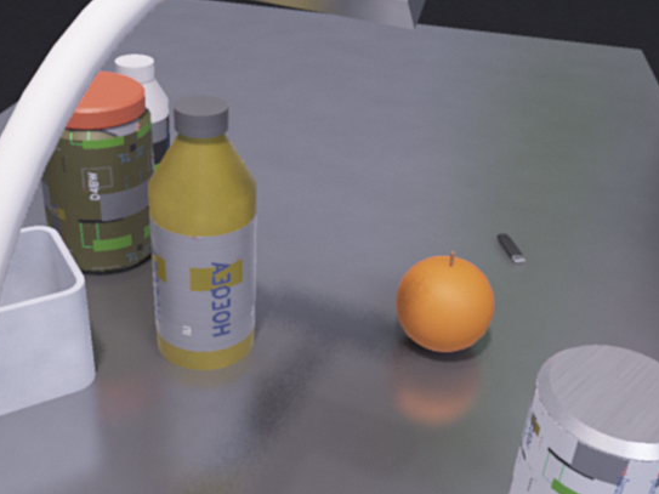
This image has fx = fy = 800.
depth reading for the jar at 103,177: 539 millimetres
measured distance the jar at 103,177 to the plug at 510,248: 315 millimetres
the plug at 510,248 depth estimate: 638 millimetres
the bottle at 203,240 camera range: 451 millimetres
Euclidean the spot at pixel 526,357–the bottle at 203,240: 229 millimetres
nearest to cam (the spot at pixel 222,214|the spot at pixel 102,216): the spot at pixel 222,214
